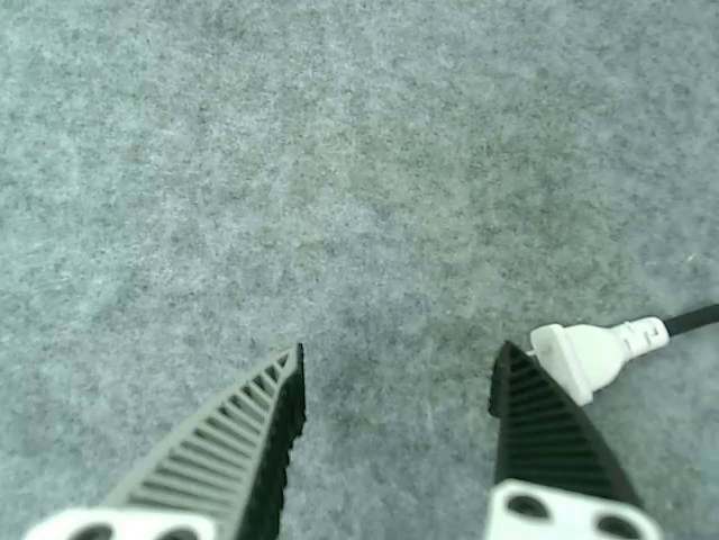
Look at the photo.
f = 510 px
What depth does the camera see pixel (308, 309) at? Approximately 15.9 cm
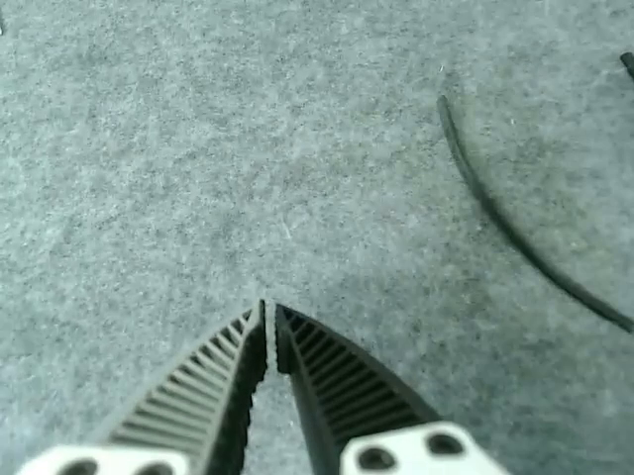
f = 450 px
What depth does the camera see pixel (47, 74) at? Approximately 23.8 cm
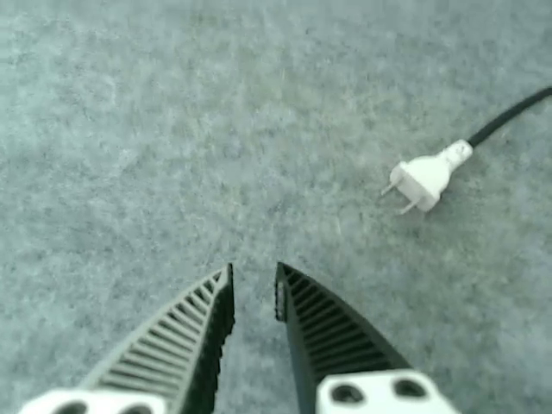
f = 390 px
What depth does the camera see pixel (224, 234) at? Approximately 17.8 cm
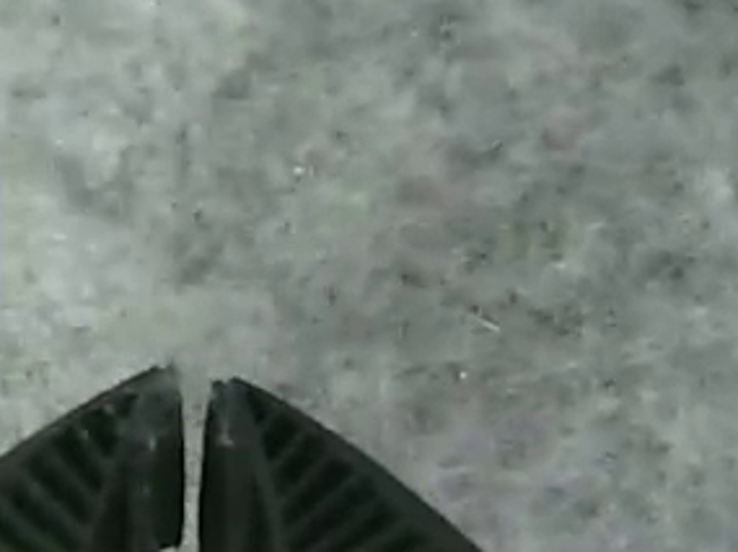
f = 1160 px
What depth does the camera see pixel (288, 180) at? Approximately 13.5 cm
